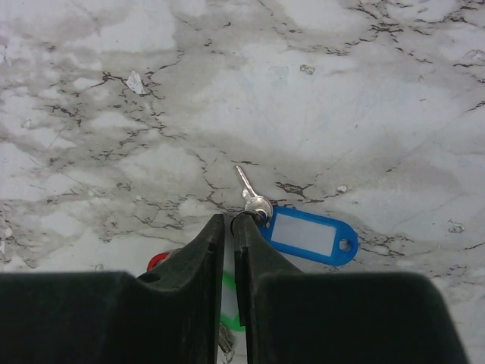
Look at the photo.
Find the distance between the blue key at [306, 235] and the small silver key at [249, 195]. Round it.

About 4 cm

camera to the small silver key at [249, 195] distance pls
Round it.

About 15 cm

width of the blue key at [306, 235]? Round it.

About 2 cm

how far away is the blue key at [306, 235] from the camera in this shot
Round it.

About 15 cm

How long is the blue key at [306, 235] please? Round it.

About 5 cm

